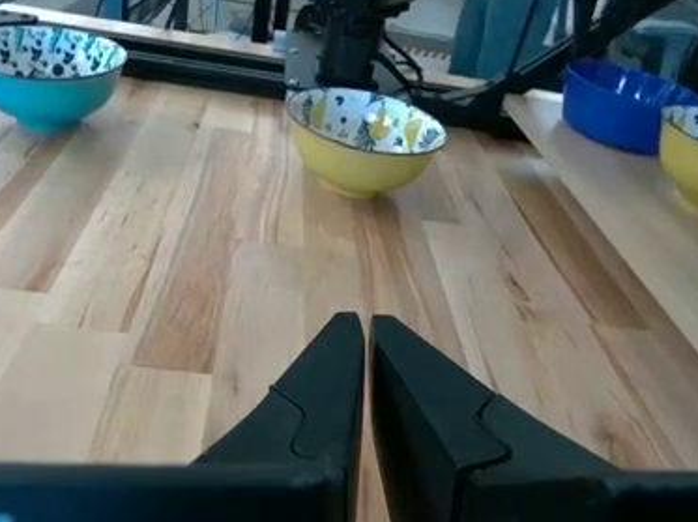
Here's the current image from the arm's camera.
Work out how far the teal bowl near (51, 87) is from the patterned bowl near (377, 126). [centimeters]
24.5 centimeters.
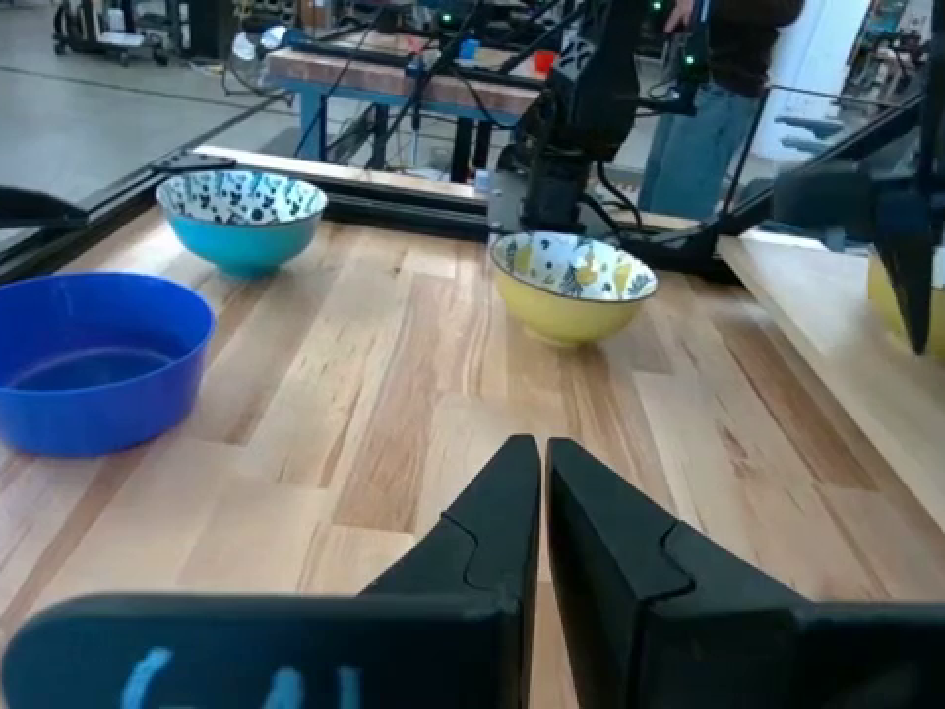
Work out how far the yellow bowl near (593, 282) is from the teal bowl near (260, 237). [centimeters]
24.5 centimeters.
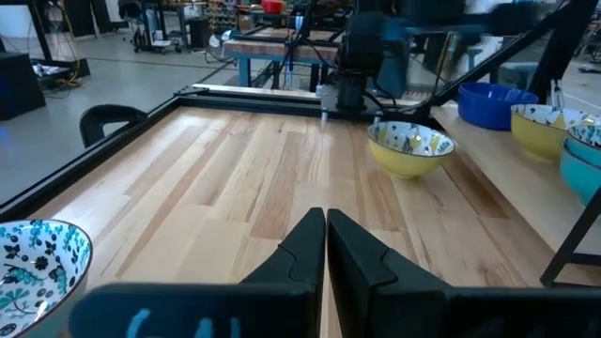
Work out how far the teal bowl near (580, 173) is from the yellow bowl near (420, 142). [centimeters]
19.8 centimeters.
